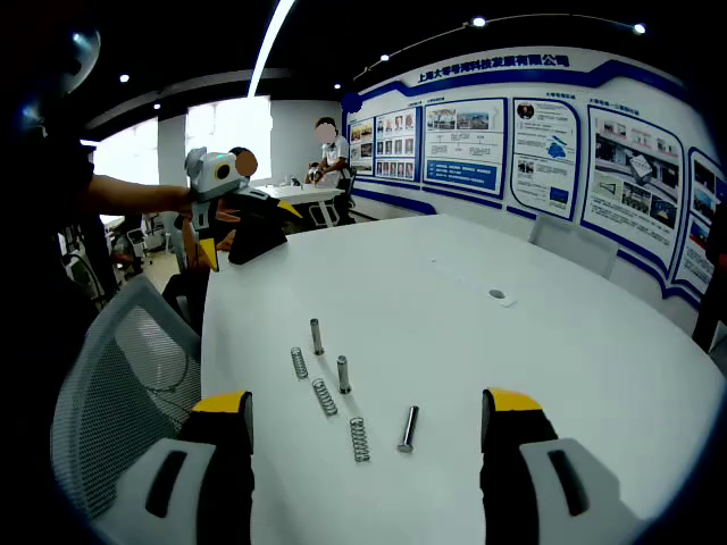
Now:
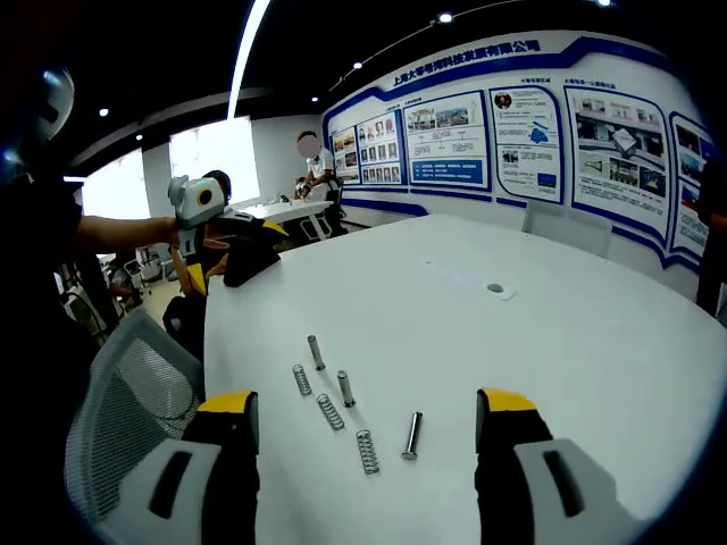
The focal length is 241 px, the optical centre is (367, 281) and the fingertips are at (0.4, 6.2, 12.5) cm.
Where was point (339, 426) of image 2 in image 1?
[332, 411]
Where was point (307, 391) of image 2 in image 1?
[303, 374]
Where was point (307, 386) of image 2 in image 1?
[303, 369]
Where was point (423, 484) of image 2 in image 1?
[417, 477]
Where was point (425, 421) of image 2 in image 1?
[421, 415]
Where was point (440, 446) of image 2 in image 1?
[436, 441]
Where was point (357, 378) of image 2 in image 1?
[354, 366]
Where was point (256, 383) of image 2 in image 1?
[252, 363]
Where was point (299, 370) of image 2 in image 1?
[297, 353]
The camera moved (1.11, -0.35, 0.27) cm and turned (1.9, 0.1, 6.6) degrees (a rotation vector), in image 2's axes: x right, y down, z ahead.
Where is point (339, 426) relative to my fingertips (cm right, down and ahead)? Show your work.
Match in image 1: (332, 411)
Lens distortion: too large to triangulate
Depth by eye: about 24.0 cm
Right of the camera: about -3.3 cm
Down from the camera: about 16.8 cm
From the fingertips = (right, down, depth) - fingertips = (-3.3, 16.8, 24.0) - (0.4, 6.2, 12.5) = (-3.7, 10.6, 11.5) cm
Between the fingers? no
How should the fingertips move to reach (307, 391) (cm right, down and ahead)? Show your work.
Match in image 1: (303, 374)
Lens distortion: small
Without the rotation = (303, 374) rotated by (-1.9, -0.1, -6.6) degrees = (313, 390)
Parallax in x = 313 - 307 = 6 px, too small to triangulate
Depth by eye: about 29.3 cm
Right of the camera: about -8.2 cm
Down from the camera: about 14.8 cm
From the fingertips = (right, down, depth) - fingertips = (-8.2, 14.8, 29.3) - (0.4, 6.2, 12.5) = (-8.6, 8.6, 16.8) cm
Between the fingers? no
